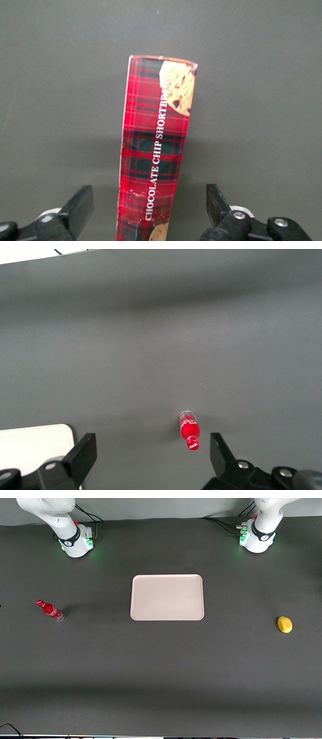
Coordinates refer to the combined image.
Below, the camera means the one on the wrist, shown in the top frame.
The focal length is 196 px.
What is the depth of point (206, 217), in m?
0.232
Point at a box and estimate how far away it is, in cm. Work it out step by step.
Position in the image: (153, 150)
Endpoints: (121, 146), (182, 152)
Size in the image = √((182 − 121)² + (152 − 146)²) = 61 px
Actual size ≈ 4.7 cm
Distance from the camera = focal length × actual size ÷ size in the image = 196 × 4.7 ÷ 61 = 15.1 cm
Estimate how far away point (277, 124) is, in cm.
21.4
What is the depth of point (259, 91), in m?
0.207
